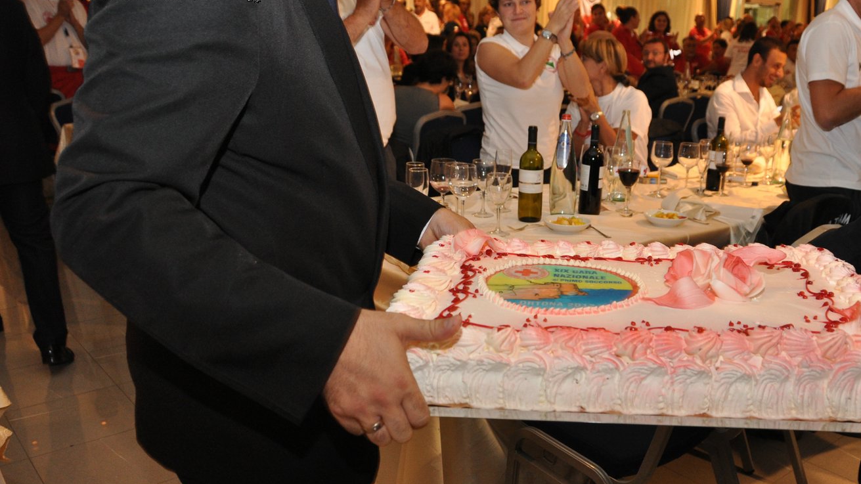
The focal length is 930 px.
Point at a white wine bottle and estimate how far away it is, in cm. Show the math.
Pixel: (561, 172)
Opposite edges: (560, 214), (565, 113)
Apparent size = sqrt((565 - 560)^2 + (214 - 113)^2) = 101 px
Physical size ≈ 28.8 cm
Depth = focal length * physical size / apparent size = 930 * 28.8 / 101 = 265.2 cm
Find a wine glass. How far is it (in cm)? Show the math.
Pixel: (500, 198)
Opposite edges: (498, 167), (499, 236)
Apparent size = sqrt((499 - 498)^2 + (236 - 167)^2) = 69 px
Physical size ≈ 18.1 cm
Depth = focal length * physical size / apparent size = 930 * 18.1 / 69 = 244.0 cm
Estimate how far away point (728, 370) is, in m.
1.303
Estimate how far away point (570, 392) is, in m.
1.313
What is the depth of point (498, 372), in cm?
131.0
